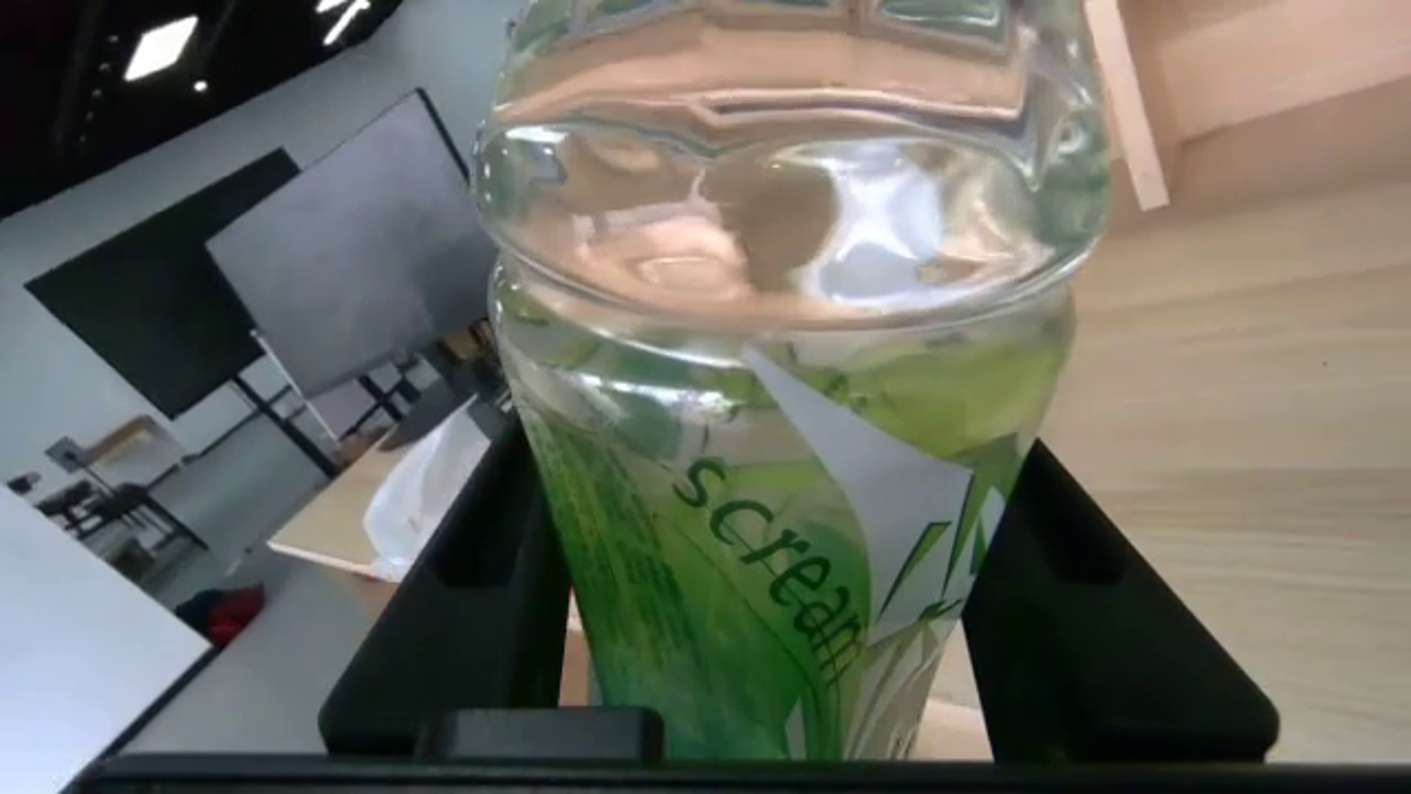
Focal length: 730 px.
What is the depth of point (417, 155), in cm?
94.1
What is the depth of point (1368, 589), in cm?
26.5
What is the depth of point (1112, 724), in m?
0.066
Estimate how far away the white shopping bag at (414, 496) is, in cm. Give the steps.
True size ≈ 16.1 cm
Edge pixels: (378, 552), (469, 414)
Size in the image = √((469 − 378)² + (552 − 414)²) = 165 px
Depth = focal length × true size ÷ size in the image = 730 × 16.1 ÷ 165 = 71.2 cm
